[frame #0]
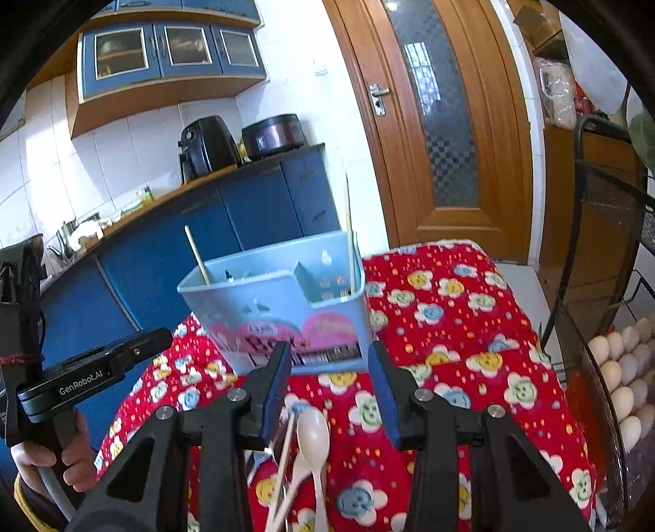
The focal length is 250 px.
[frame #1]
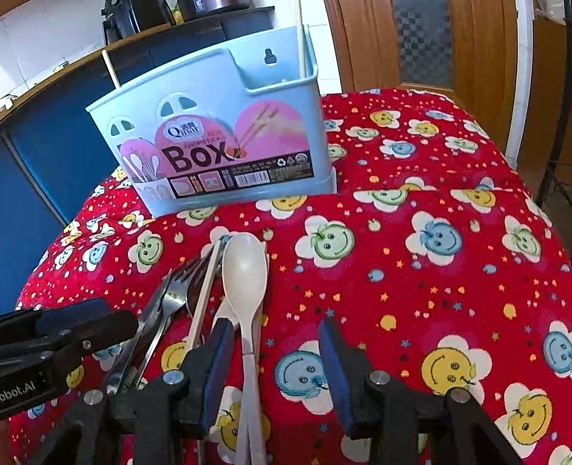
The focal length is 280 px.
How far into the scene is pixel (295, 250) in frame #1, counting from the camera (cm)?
18.5
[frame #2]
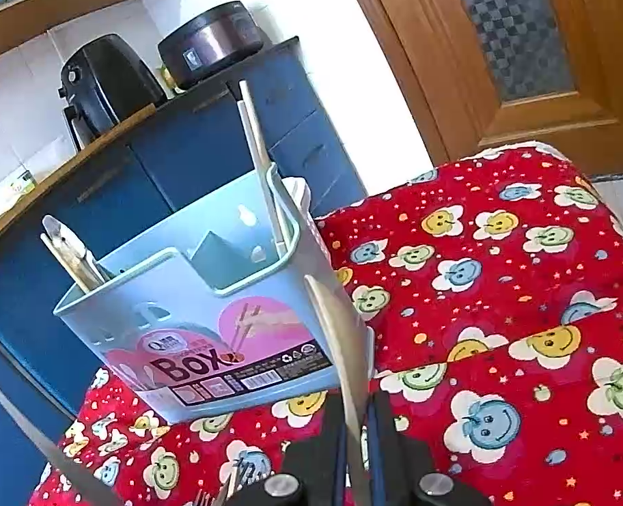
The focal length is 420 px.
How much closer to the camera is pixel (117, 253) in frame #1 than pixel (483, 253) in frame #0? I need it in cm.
15.4
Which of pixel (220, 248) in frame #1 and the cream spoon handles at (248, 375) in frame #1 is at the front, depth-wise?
cream spoon handles at (248, 375) in frame #1
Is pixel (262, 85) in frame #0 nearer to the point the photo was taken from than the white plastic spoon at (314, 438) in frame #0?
no
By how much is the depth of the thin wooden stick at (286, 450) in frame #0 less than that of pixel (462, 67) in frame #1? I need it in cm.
70.3
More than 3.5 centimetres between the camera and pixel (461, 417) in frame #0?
yes
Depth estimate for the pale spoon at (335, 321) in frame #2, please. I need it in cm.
12.8
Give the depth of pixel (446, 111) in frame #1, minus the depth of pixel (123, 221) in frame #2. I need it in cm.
-48.6
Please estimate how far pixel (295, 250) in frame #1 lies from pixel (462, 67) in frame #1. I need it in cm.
129.4
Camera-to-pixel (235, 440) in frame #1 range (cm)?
10.6
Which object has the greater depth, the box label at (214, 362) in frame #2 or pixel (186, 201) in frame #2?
pixel (186, 201) in frame #2
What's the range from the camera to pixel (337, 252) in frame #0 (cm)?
24.7
